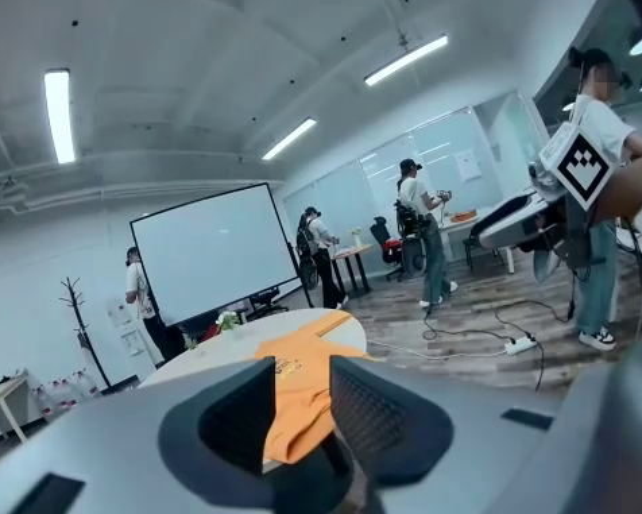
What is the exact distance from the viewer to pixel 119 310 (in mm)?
2004

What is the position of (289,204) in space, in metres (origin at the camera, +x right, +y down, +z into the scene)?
(-0.769, -1.303, 4.852)

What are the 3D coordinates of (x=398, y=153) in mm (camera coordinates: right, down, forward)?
(1412, -1846, 3329)

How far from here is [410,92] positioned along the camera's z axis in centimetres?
287.2

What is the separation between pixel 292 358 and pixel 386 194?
3.618m

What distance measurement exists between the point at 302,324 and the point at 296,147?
14.631ft

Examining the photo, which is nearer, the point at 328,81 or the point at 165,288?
the point at 165,288

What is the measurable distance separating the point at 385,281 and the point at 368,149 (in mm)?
2479

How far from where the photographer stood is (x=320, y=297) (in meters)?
3.863

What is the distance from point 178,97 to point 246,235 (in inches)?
102.70

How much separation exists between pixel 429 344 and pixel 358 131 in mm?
3741

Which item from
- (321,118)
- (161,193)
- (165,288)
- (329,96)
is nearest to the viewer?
(165,288)

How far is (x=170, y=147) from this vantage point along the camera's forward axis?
2937mm

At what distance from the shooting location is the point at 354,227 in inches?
162.87

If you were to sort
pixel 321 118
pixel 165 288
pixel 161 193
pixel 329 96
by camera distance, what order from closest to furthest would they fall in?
pixel 165 288 < pixel 161 193 < pixel 329 96 < pixel 321 118

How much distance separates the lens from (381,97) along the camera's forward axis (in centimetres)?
314.0

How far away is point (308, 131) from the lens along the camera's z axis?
13.264ft

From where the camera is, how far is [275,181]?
4.548 m

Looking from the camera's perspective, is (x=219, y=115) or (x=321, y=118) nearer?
(x=219, y=115)

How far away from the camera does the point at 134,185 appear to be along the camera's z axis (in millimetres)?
2127

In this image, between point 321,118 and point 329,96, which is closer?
point 329,96

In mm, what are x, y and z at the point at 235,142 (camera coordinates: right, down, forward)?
(-1782, -2472, 3745)

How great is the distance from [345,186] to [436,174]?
1704 mm
